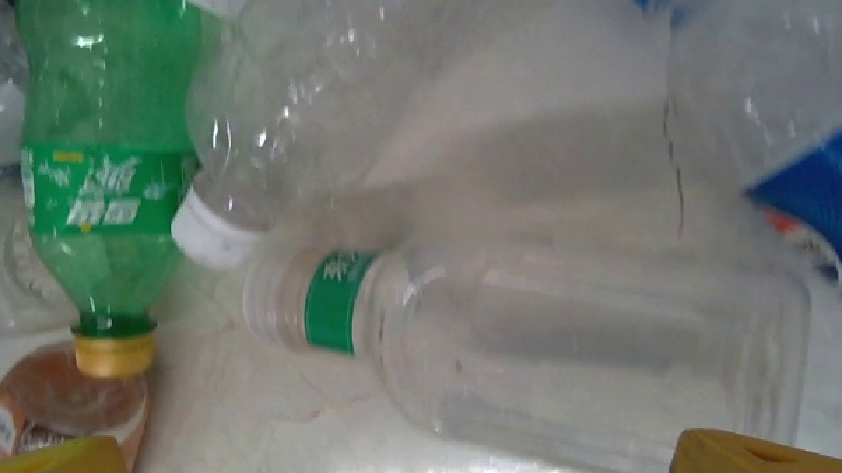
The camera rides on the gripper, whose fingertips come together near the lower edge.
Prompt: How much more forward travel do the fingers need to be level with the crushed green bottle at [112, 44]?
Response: 13.2 cm

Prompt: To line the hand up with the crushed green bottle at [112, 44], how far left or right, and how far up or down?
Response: left: 9.7 cm, up: 5.5 cm

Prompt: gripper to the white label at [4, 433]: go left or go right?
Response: left

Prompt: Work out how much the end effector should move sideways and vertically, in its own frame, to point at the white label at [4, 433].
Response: left: 15.5 cm, down: 8.6 cm

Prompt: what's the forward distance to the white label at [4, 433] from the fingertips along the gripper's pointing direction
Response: 9.5 cm

